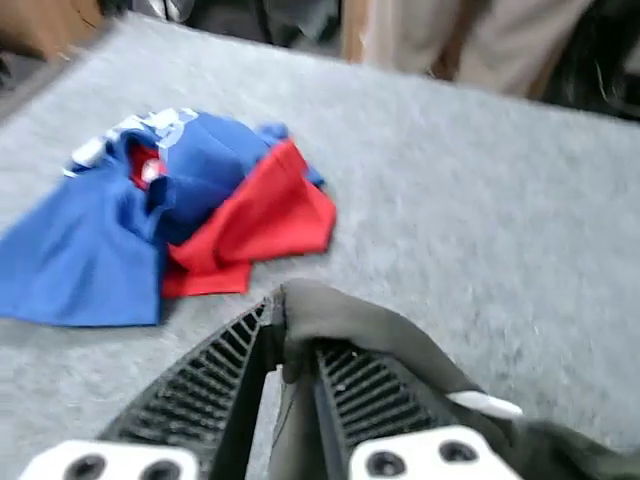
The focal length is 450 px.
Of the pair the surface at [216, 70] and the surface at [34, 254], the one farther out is the surface at [216, 70].
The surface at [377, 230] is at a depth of 361 mm.
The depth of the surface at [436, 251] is 345 mm.
